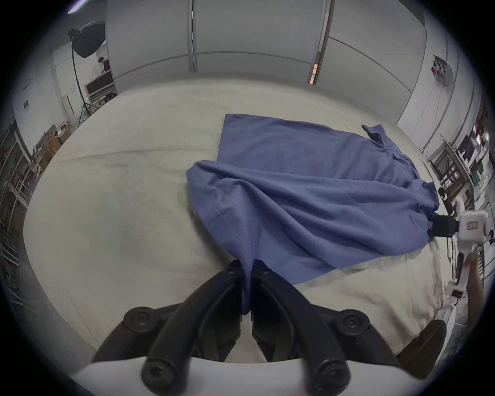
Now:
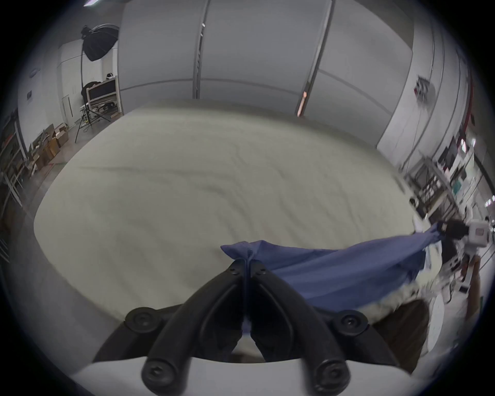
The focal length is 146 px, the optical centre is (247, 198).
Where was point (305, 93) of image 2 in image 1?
[315, 65]
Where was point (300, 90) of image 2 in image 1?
[311, 59]
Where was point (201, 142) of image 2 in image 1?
[181, 108]
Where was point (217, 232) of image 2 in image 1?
[174, 246]
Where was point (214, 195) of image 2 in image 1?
[179, 179]
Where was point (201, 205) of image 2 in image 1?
[157, 196]
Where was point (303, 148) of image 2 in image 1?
[321, 112]
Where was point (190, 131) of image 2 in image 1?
[171, 99]
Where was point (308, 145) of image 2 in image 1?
[327, 110]
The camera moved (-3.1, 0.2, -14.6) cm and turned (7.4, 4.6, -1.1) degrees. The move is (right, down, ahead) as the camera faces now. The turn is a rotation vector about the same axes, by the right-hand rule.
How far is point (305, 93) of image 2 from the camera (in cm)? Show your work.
Match in image 1: (315, 65)
Lens distortion: too large to triangulate
Depth by eye ≈ 108.6 cm
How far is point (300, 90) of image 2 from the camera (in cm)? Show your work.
Match in image 1: (311, 59)
Lens distortion: too large to triangulate
Depth by eye ≈ 106.8 cm
